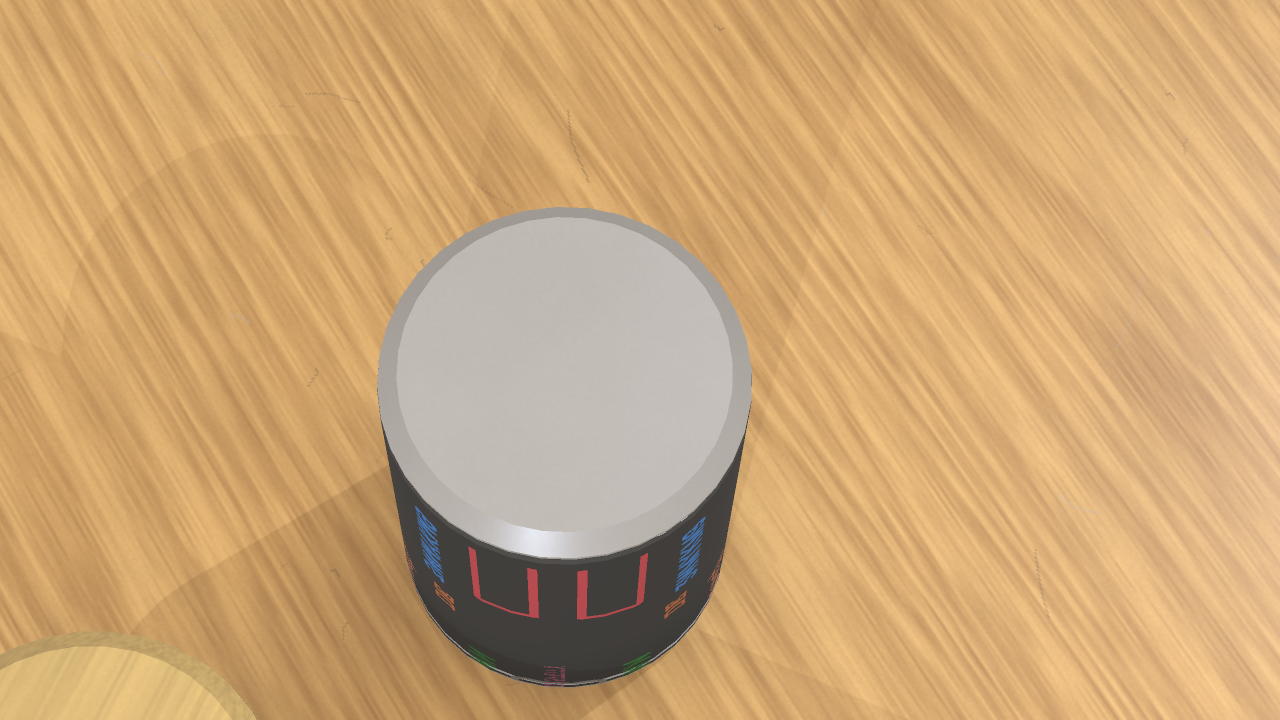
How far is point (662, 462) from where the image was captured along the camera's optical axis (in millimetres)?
535

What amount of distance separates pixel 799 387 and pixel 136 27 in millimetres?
189

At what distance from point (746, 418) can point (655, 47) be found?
17.3 centimetres

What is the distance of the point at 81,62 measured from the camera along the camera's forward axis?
0.685 meters

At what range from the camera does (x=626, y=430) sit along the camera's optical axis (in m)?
0.538

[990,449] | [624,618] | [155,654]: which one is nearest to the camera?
[155,654]

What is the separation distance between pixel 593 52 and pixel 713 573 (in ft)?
0.487

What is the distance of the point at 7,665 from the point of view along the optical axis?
0.518 meters

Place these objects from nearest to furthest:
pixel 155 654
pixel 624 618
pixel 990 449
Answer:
pixel 155 654
pixel 624 618
pixel 990 449

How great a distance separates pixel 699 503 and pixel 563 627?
5.8 centimetres

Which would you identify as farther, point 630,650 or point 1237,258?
point 1237,258

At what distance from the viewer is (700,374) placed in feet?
1.778

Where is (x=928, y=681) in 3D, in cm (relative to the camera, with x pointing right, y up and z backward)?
(6.6, -7.4, -63.4)

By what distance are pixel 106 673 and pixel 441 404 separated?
82mm

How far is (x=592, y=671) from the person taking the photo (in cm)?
61.6

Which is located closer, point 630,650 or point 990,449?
point 630,650

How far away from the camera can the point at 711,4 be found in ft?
2.280

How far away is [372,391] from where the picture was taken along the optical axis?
656mm

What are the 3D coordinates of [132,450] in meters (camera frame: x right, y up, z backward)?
(-0.119, -0.021, -0.649)

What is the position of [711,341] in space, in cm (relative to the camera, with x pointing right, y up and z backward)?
(1.4, 0.4, -54.5)

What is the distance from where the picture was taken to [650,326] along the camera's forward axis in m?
0.545

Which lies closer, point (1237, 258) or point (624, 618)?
point (624, 618)
